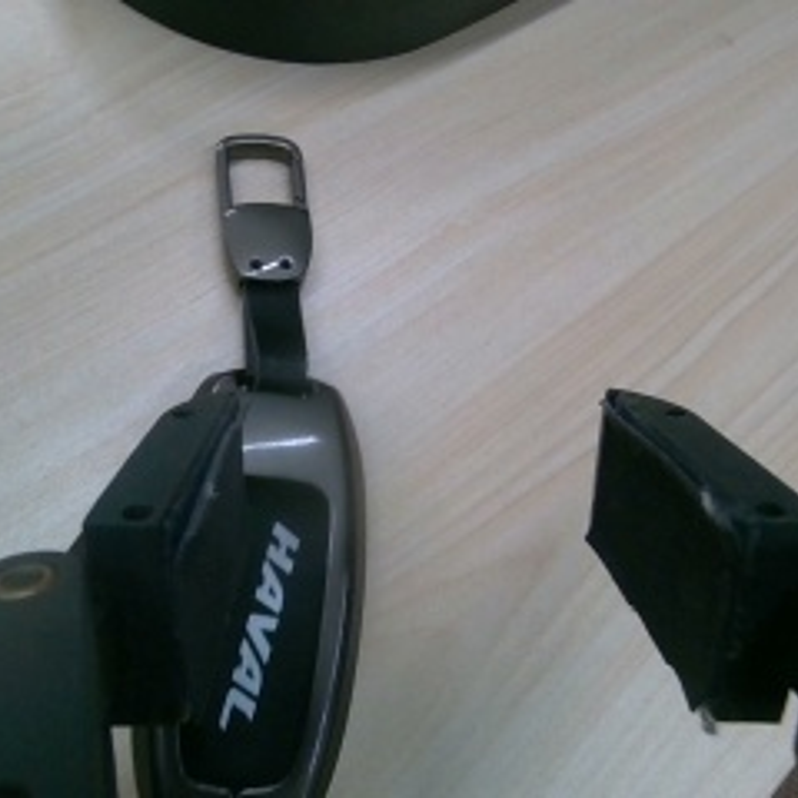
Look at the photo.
The vertical direction in the picture that takes the black car key fob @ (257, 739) to the silver carabiner is up.
To bring the black car key fob to the horizontal middle of the image, push it to the right.
